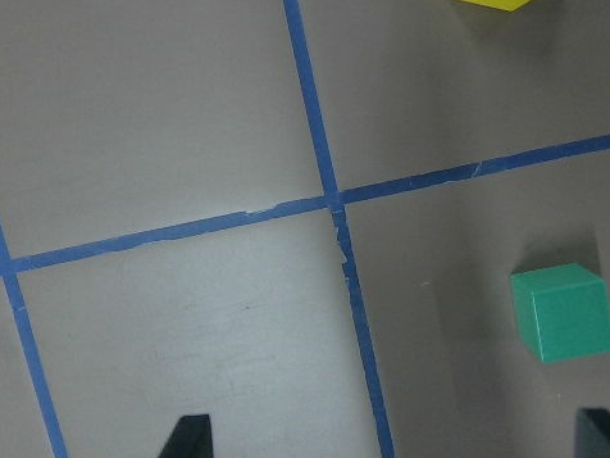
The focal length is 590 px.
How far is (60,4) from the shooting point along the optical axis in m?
0.41

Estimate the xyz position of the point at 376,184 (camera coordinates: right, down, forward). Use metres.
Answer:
(0.050, -0.032, 0.415)

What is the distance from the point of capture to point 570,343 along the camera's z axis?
0.38 metres

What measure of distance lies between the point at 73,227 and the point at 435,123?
265 mm

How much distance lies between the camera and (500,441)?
44.4cm

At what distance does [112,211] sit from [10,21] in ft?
0.47

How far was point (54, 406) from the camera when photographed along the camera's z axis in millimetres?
456

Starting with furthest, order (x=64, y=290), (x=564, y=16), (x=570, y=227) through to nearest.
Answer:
(x=64, y=290) > (x=570, y=227) > (x=564, y=16)

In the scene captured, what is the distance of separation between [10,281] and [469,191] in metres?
0.33

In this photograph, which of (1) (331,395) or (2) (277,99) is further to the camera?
(1) (331,395)

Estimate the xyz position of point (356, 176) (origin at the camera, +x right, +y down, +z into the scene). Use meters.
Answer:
(0.037, -0.037, 0.415)

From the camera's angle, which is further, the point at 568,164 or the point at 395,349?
the point at 395,349

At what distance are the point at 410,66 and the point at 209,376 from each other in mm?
266

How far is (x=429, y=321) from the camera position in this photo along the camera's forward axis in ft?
1.41

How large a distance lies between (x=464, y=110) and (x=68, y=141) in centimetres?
27.6

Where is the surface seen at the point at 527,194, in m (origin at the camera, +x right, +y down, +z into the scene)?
(0.158, -0.024, 0.411)

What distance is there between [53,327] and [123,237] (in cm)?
8.5

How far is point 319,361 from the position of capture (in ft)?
1.44

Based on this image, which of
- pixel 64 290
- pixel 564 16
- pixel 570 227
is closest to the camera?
pixel 564 16

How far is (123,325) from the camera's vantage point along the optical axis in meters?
0.44

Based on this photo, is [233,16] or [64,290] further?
[64,290]

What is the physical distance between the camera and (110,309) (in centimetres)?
44.1

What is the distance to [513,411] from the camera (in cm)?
44.0
